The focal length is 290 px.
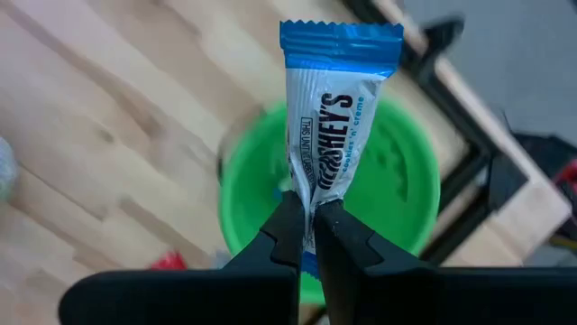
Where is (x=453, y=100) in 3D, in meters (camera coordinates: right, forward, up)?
(0.192, 0.338, 0.069)

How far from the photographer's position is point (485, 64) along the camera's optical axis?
122.5 cm

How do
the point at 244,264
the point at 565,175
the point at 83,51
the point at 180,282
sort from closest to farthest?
the point at 180,282, the point at 244,264, the point at 83,51, the point at 565,175

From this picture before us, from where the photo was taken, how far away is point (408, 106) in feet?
1.141

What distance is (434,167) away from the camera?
0.222m

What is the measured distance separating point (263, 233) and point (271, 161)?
251 mm

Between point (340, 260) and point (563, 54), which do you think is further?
point (563, 54)

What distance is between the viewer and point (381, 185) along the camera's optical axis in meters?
0.286

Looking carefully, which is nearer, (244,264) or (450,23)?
(244,264)

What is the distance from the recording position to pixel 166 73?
30.9cm

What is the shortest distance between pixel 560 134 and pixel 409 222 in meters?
1.612

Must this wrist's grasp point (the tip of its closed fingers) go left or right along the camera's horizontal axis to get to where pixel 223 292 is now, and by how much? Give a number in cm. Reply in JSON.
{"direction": "left", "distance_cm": 1.8}

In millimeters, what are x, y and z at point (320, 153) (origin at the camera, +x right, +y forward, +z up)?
(10, 92, 2)

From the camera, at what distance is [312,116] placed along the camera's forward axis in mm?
87

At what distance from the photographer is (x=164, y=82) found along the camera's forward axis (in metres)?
0.311

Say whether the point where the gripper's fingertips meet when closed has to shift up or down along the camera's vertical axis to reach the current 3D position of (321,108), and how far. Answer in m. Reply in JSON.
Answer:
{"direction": "up", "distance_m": 0.033}

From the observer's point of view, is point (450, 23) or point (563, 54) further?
point (563, 54)

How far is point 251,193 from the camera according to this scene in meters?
0.273

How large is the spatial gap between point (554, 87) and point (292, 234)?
68.58 inches

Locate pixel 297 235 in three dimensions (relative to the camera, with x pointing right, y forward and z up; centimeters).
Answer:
(0.3, 7.4, -1.9)

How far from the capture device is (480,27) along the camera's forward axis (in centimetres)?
119.0

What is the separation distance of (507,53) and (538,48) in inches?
5.99

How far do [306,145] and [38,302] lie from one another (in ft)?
1.389

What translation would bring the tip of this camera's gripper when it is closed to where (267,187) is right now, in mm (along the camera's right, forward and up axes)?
(-32, 217, -11)

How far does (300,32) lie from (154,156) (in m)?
0.291

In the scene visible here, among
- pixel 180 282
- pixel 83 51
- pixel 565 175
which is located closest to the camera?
pixel 180 282

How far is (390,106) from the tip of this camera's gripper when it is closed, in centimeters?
13.2
